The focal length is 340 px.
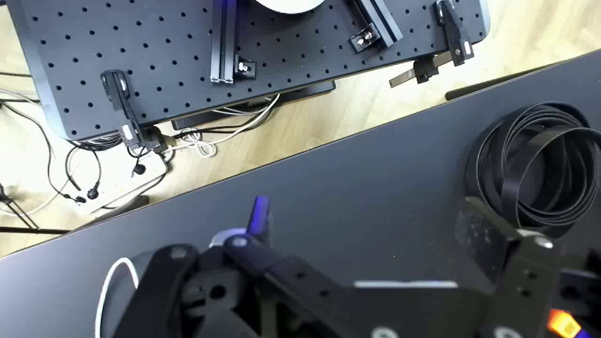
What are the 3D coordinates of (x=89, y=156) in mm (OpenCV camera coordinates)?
(-731, -48, 1186)

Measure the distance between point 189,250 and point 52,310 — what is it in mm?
515

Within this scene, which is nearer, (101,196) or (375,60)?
(375,60)

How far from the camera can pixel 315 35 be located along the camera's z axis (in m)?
0.519

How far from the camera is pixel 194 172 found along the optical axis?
127.9cm

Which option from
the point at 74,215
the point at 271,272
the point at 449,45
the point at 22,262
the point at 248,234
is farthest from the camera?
the point at 74,215

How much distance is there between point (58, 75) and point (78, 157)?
85.6 centimetres

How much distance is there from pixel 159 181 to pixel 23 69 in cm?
54.8

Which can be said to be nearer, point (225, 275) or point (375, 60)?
point (225, 275)

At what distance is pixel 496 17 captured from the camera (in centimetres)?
151.4

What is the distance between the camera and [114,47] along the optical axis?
1.528ft

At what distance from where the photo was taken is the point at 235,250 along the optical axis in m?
0.111

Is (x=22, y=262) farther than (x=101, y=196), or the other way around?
(x=101, y=196)

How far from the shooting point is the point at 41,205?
1169mm

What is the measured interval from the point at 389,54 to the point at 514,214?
1.024 feet

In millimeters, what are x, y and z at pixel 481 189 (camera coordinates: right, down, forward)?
(295, 32, 568)

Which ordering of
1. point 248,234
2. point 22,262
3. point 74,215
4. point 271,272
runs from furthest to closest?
point 74,215
point 22,262
point 248,234
point 271,272

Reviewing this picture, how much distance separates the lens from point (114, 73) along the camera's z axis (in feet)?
1.500

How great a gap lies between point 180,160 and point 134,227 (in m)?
0.806

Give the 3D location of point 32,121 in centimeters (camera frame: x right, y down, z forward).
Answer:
(-89.9, -16.3, 114.9)

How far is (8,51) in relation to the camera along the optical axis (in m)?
1.104

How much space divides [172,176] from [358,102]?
0.776 m

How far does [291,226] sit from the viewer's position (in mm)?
539
